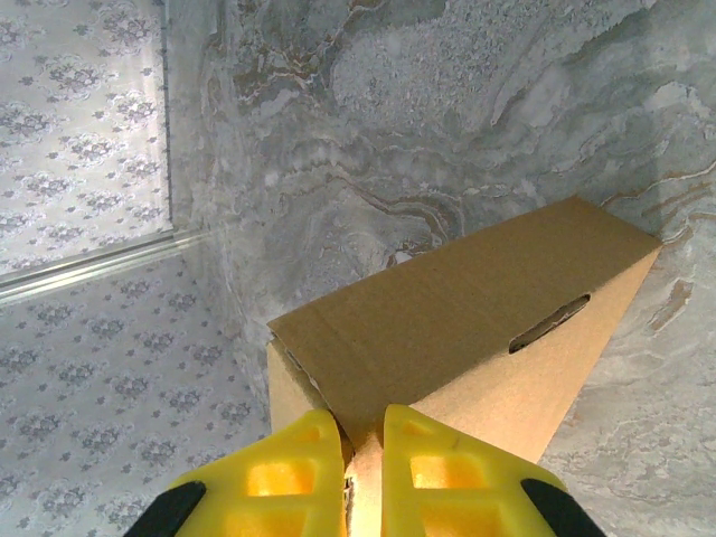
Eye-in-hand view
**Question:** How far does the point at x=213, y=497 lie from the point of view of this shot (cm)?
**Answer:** 6.1 centimeters.

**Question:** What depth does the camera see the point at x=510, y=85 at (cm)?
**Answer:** It's roughly 18.3 centimeters from the lens.

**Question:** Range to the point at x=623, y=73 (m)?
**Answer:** Its depth is about 0.148 meters.

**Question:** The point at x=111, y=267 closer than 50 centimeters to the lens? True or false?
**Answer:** false

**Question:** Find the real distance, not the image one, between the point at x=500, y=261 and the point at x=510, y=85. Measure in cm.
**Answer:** 9.3 centimeters or so.

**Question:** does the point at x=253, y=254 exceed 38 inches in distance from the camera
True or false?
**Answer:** false

